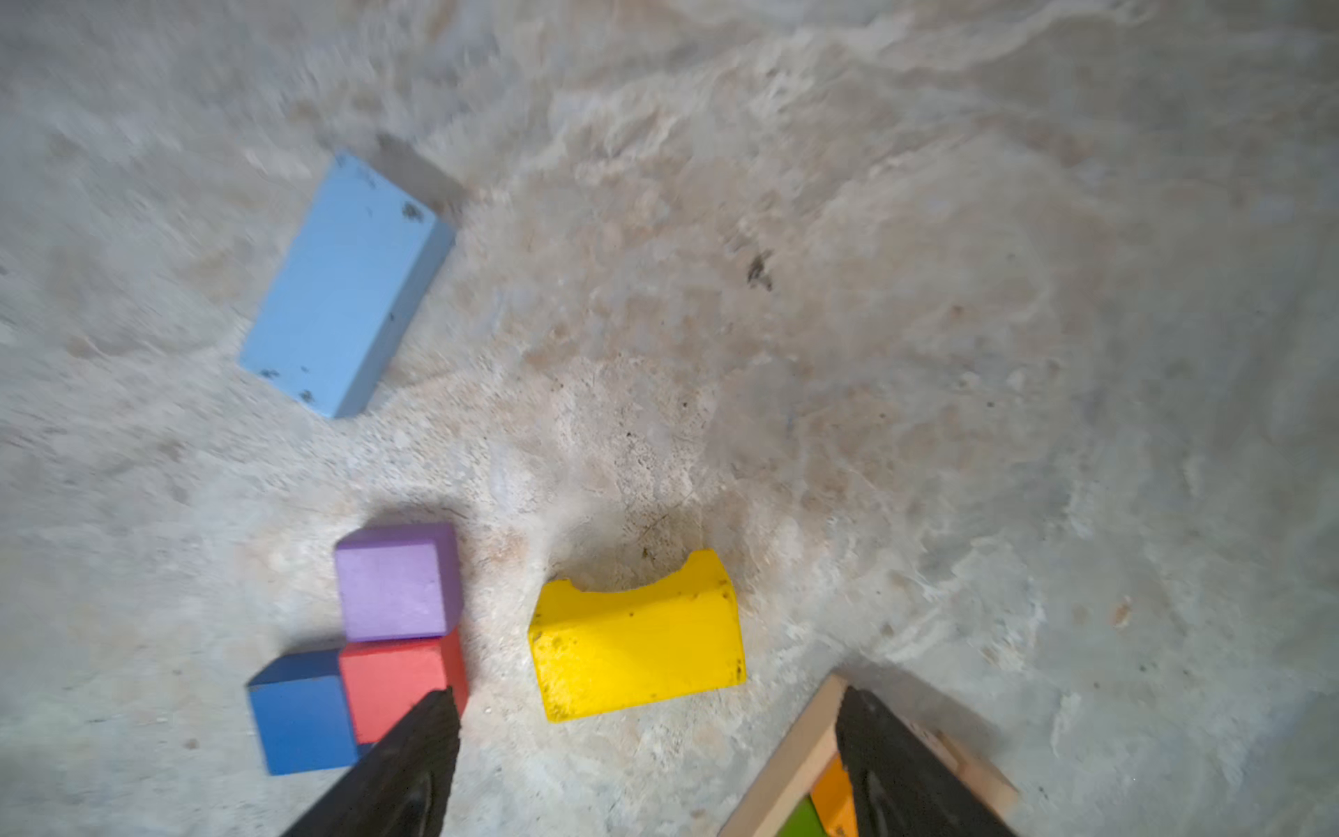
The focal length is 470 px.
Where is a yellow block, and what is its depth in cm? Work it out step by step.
Pixel: (639, 646)
Endpoints: (533, 656), (737, 613)
Span in the image = √((737 − 533)² + (656 − 613)²) = 208 px
Physical span ≈ 5.8 cm
Depth = focal length × physical span / span in the image = 470 × 5.8 / 208 = 13.1 cm
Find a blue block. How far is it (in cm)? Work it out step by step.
Pixel: (369, 248)
Endpoints: (289, 395), (400, 189)
Span in the image = √((400 − 289)² + (395 − 189)²) = 234 px
Physical span ≈ 6.0 cm
Depth = focal length × physical span / span in the image = 470 × 6.0 / 234 = 12.1 cm
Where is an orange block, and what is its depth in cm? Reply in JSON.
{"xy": [392, 672], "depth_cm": 14.3}
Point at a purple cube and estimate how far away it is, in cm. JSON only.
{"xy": [397, 565], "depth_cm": 13.7}
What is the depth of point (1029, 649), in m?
0.171
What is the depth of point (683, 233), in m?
0.142
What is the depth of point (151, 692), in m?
0.156
